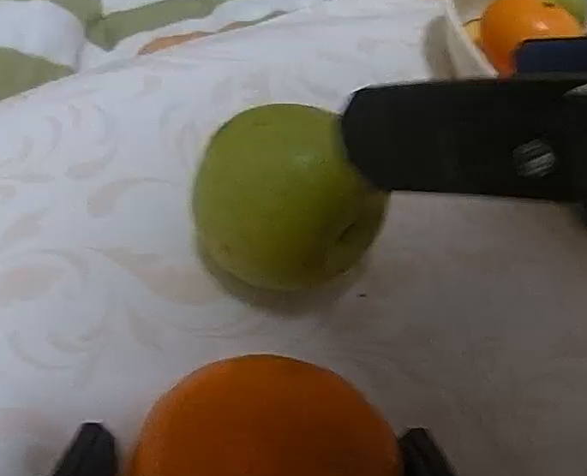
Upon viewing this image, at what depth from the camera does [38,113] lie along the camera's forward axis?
0.559ft

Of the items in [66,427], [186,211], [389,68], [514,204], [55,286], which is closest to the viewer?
[66,427]

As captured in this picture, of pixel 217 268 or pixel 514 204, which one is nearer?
pixel 217 268

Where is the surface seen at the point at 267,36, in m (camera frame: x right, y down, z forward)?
(-0.011, -0.093, 0.230)

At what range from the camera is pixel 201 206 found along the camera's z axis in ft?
0.434

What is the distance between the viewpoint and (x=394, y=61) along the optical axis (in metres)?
0.244

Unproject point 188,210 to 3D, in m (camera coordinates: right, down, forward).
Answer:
(-0.032, -0.009, 0.163)

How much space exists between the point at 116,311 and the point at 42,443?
0.042m

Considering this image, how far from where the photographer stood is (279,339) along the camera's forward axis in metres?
0.146

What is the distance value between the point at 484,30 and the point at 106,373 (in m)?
0.231

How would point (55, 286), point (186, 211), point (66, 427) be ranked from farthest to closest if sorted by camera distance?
point (186, 211) → point (55, 286) → point (66, 427)

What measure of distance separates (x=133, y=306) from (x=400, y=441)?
80 mm

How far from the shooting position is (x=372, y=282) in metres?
0.165

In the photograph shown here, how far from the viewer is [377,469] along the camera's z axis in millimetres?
92

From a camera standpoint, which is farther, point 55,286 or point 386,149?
point 55,286

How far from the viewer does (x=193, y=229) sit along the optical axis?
0.159m

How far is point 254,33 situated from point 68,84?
3.54 inches

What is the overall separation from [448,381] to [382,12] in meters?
0.232

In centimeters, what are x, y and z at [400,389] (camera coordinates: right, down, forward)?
(3.2, 4.3, 14.6)

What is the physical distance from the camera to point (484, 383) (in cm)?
15.5

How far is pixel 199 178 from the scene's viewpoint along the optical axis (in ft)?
0.435

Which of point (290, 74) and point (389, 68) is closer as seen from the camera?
point (290, 74)

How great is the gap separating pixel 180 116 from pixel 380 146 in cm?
11.6
